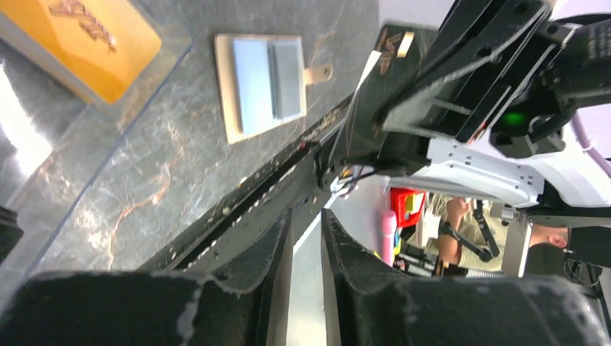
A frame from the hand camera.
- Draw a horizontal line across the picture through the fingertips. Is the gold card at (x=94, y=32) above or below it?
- Above
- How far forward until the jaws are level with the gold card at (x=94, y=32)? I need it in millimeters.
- Approx. 90 millimeters
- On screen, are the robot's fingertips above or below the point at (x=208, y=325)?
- Above
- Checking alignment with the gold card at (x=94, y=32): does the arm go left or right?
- Left
